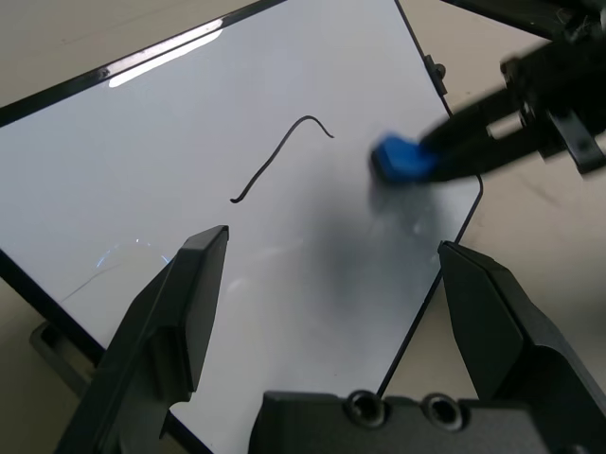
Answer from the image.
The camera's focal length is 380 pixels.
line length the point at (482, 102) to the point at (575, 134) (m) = 0.064
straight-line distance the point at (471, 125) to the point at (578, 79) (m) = 0.061
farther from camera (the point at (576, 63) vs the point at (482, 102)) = point at (482, 102)
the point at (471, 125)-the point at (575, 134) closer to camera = point at (575, 134)
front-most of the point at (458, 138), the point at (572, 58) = point at (572, 58)
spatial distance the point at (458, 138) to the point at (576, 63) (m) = 0.070
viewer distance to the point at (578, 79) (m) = 0.186
